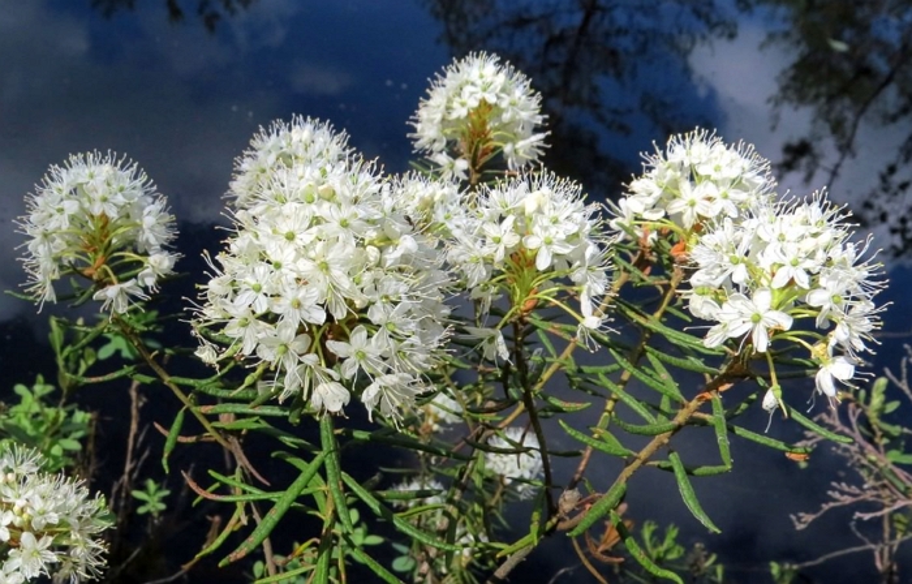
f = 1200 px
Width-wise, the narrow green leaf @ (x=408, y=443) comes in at 0.2 cm.
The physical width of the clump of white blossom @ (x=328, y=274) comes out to 4.5 cm.
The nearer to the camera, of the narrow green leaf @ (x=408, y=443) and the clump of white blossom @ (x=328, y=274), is the clump of white blossom.
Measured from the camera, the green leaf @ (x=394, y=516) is 22.8 cm away.
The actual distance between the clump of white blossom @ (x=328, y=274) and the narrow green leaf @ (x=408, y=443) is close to 4.9 cm.
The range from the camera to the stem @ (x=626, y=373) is 25.7 cm.
